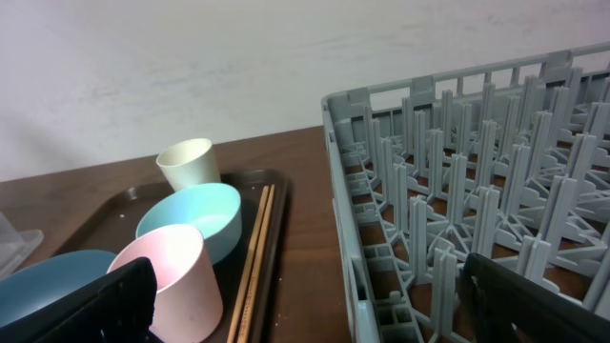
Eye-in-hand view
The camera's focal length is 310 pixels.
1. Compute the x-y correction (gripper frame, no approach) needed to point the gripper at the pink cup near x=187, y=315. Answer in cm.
Shift 8.6 cm to the left and 12.2 cm down.
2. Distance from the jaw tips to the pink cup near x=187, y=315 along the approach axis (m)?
It's 0.090 m.
